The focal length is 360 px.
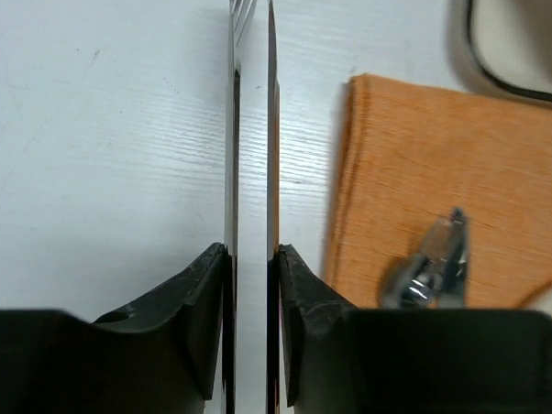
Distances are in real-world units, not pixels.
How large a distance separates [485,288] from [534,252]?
46 mm

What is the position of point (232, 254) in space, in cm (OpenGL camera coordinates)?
(-2.8, -3.0, -22.9)

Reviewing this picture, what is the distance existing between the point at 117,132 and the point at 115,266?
8.3 centimetres

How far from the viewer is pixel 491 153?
248 mm

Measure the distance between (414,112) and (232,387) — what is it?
20.9cm

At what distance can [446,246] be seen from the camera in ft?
0.802

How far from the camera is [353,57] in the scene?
0.246 metres

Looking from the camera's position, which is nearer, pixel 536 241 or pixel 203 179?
pixel 203 179

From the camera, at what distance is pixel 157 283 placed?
22.2cm

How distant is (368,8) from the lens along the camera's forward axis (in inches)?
9.77

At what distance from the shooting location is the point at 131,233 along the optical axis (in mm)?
221

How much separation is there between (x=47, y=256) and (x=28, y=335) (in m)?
0.214

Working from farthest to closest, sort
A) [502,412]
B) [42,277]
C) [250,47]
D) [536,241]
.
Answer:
[536,241]
[250,47]
[42,277]
[502,412]

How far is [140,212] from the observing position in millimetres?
222

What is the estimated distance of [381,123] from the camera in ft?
0.736

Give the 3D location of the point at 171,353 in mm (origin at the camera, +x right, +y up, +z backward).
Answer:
(-19, -27, -66)

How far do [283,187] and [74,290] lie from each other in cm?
14.5

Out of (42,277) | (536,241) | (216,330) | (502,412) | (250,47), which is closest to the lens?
(502,412)

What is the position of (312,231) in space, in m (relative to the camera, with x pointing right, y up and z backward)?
(0.024, -0.016, -0.239)

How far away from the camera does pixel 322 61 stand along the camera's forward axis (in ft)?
0.796

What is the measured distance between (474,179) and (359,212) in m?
0.088

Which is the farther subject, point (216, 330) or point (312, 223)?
point (312, 223)
